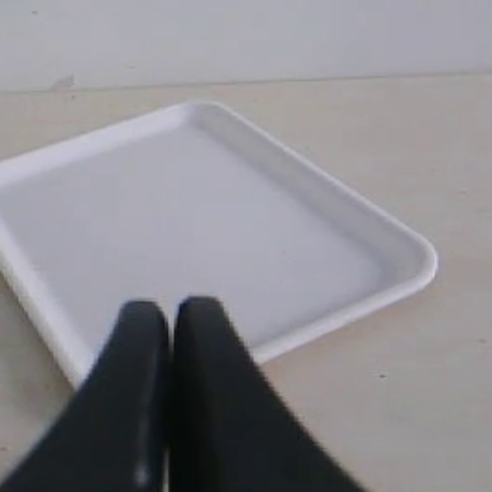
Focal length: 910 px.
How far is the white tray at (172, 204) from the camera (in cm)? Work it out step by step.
Physical span ≈ 19.8 cm
Edges: (19, 299), (348, 189)
Span in the image = √((348 − 19)² + (299 − 189)²) = 347 px
Depth = focal length × physical span / span in the image = 910 × 19.8 / 347 = 51.9 cm
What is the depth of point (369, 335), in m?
0.43
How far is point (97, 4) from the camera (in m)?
0.69
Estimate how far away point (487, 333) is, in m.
0.42
